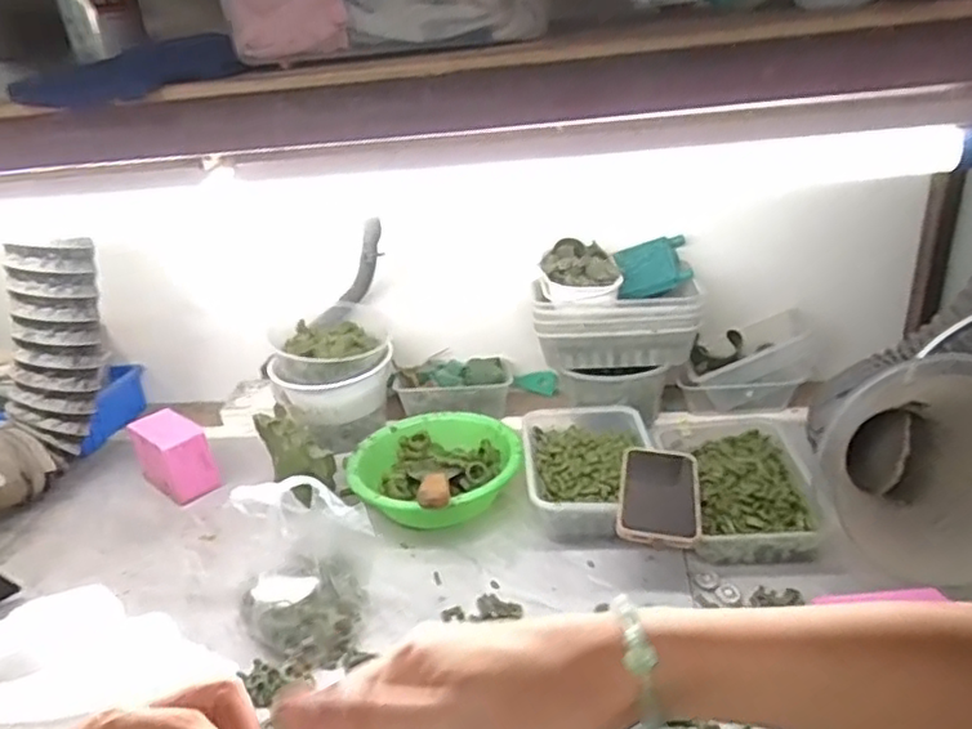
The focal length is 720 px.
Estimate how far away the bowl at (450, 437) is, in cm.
85.8
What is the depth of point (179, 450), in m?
0.911
